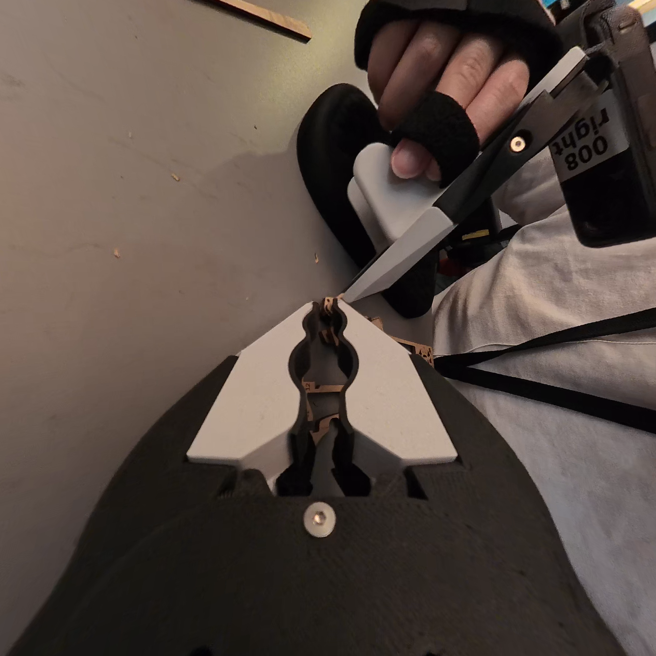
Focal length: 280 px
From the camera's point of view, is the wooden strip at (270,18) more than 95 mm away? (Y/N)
Y
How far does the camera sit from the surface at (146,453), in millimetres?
65 mm
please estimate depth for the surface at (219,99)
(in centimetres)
13.0 cm
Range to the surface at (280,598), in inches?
1.6 in
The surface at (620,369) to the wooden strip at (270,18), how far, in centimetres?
32.5 cm
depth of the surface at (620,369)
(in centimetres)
19.9 cm
